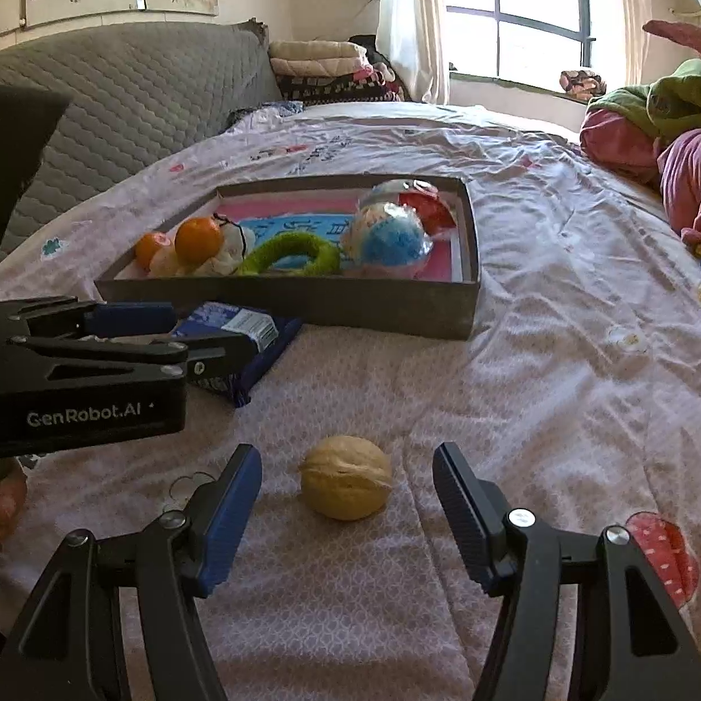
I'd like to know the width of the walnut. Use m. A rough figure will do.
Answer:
0.03
